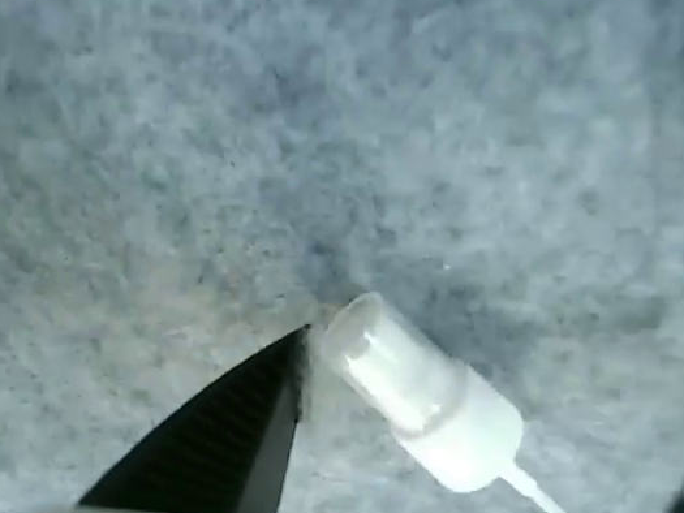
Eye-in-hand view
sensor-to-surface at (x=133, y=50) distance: 4 in
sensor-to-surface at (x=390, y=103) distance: 4 in
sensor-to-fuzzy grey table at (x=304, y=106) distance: 4 in
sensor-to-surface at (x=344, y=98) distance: 4 in
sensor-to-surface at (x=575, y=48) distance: 4 in
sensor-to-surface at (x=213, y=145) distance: 4 in
